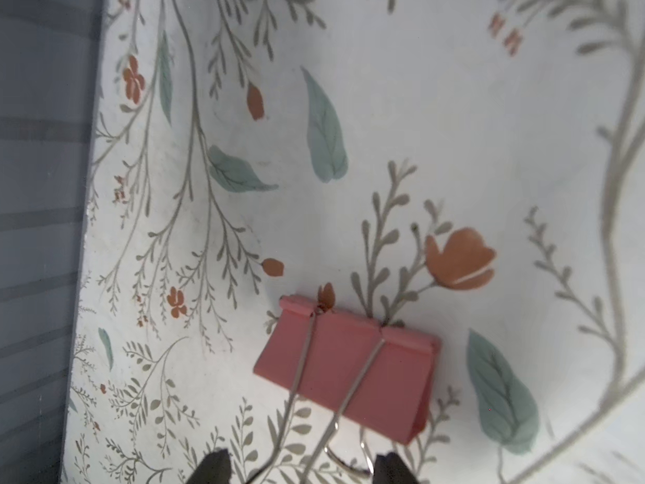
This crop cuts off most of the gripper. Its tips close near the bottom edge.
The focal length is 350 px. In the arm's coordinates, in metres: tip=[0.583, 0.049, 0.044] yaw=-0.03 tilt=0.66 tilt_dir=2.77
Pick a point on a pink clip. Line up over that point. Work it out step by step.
Pink clip: at (388, 405)
Spot straight below the gripper: (358, 414)
Error right in the picture ≈ 0.015 m
Error up in the picture ≈ 0.016 m
Picture right, in the arm's axes = (cos(yaw), sin(yaw)) = (cos(-0.03), sin(-0.03)) = (1.000, -0.030)
Picture up, in the arm's axes = (-sin(yaw), cos(yaw)) = (0.030, 1.000)
Move = error right · picture right + error up · picture up = 0.015 · (1.000, -0.030) + 0.016 · (0.030, 1.000) = (0.015, 0.016) m
Target = tip + move = (0.583, 0.049) + (0.015, 0.016) = (0.598, 0.065) m
Length of the move = √(0.015² + 0.016²) = 0.022 m
Lined up already (within 0.02 m)? 0.022 ≥ 0.02, so no
